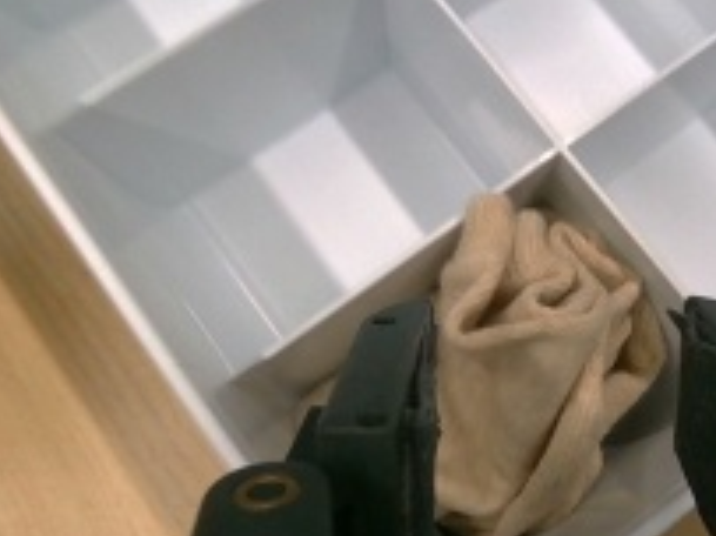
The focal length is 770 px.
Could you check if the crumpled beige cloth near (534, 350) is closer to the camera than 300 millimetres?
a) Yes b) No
a)
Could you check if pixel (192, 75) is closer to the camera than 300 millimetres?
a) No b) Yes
b)
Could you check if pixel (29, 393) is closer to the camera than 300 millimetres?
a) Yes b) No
a)
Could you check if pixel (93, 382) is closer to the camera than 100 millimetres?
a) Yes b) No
b)
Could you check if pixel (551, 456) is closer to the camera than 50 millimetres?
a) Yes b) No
b)
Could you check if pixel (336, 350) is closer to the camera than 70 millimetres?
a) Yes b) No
b)
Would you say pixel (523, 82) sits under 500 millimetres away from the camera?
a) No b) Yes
b)
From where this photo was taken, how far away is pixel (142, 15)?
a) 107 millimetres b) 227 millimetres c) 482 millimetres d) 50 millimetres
b)
